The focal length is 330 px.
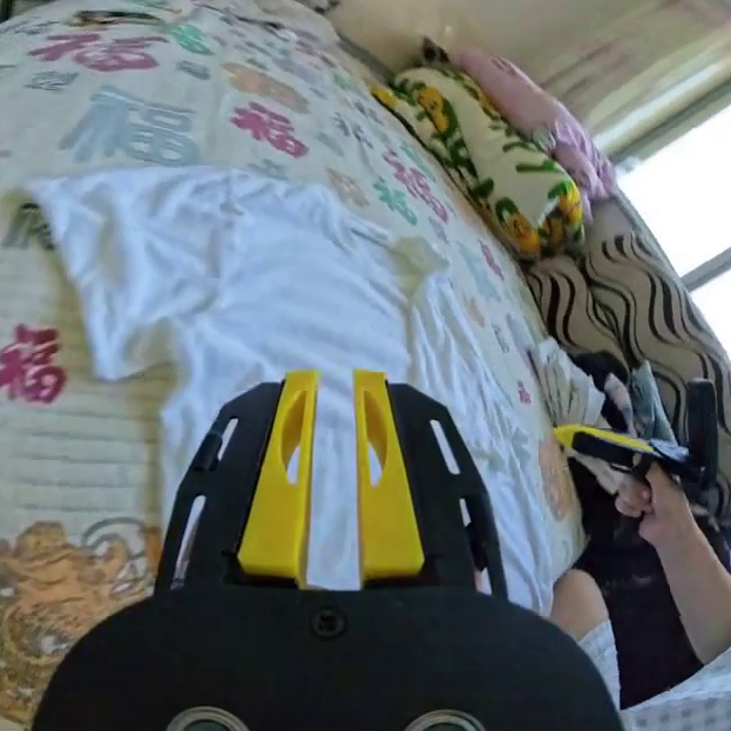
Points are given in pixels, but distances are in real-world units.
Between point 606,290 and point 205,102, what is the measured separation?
4.390 feet

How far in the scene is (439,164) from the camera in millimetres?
1103

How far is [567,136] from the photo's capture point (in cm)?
95.9

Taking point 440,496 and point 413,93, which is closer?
point 440,496

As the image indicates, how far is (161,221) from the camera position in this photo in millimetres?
237

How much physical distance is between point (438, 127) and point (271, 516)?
143.3 centimetres

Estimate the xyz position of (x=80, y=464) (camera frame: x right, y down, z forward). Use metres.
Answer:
(-0.164, 0.058, 0.141)

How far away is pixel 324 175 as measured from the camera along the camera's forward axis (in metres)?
0.457

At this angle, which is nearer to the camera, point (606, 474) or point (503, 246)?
point (606, 474)

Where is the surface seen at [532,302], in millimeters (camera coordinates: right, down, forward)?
(619, -233, 1131)

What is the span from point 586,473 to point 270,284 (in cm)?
84.1

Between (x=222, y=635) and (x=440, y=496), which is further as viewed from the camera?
(x=440, y=496)

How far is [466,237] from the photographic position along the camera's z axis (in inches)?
32.48

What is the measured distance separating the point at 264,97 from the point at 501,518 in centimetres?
77.9

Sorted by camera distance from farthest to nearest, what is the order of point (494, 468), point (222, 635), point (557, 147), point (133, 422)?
1. point (557, 147)
2. point (494, 468)
3. point (133, 422)
4. point (222, 635)

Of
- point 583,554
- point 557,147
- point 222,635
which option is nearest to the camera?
point 222,635

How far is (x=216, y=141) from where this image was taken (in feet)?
1.083

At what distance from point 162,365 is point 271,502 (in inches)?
6.95

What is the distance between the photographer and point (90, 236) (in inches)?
7.35

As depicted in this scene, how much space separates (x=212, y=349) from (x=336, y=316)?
0.139 meters

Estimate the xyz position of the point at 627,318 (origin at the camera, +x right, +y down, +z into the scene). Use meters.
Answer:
(0.952, -0.168, 0.982)

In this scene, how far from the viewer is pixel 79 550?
12.1cm

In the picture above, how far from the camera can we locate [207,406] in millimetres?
210
